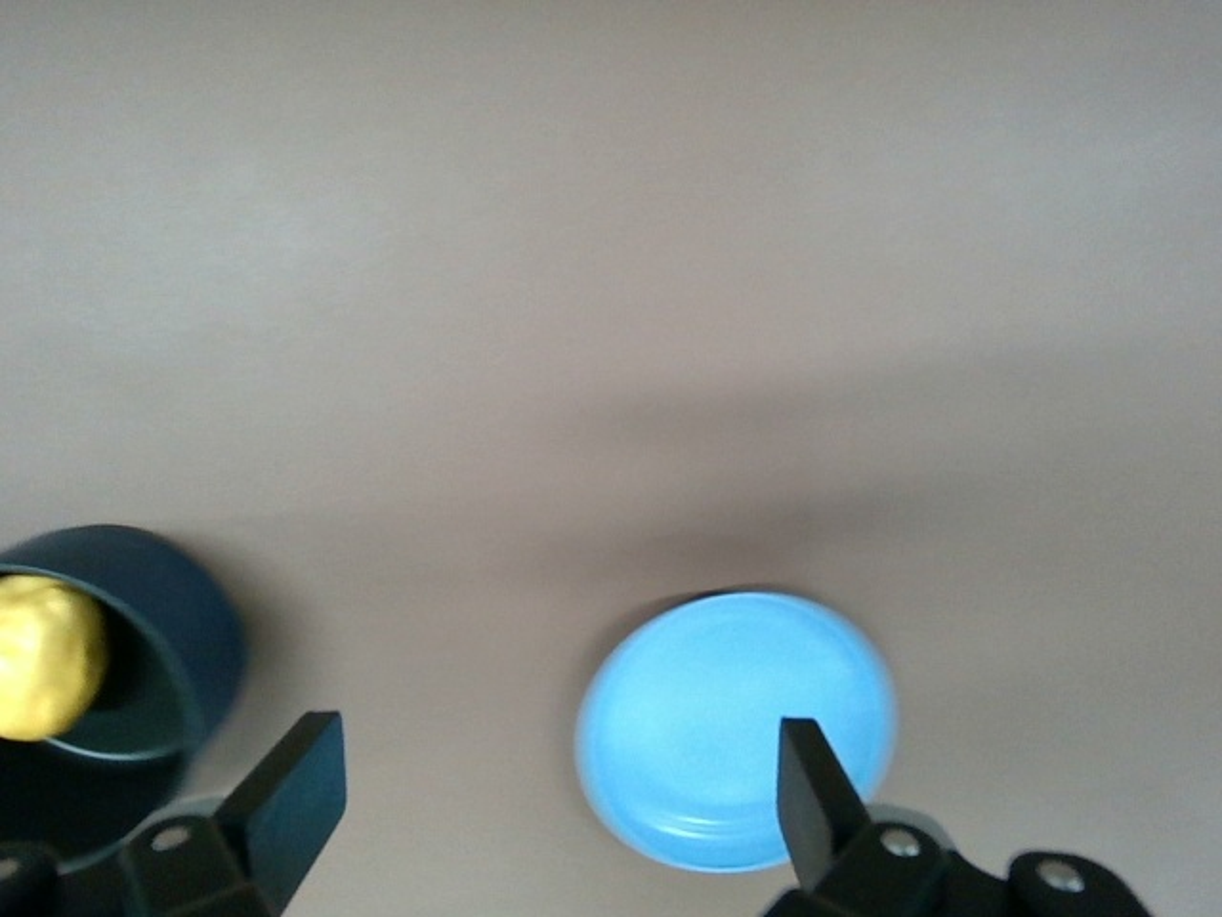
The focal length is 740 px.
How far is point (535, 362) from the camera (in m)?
0.434
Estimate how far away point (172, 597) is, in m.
0.397
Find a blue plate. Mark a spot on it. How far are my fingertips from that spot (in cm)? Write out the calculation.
Where the fingertips would meet: at (567, 730), depth ≈ 16.4 cm
Blue plate: at (684, 705), depth ≈ 47.9 cm
Forward = object depth - fingertip depth = 47.9 - 16.4 = 31.5 cm
Right of the fingertips ≈ 5.5 cm
Down from the fingertips ≈ 9.9 cm
Total distance = √(forward² + right² + down²) = √(31.5² + 5.5² + 9.9²) = 33.5 cm
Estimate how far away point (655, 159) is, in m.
0.417
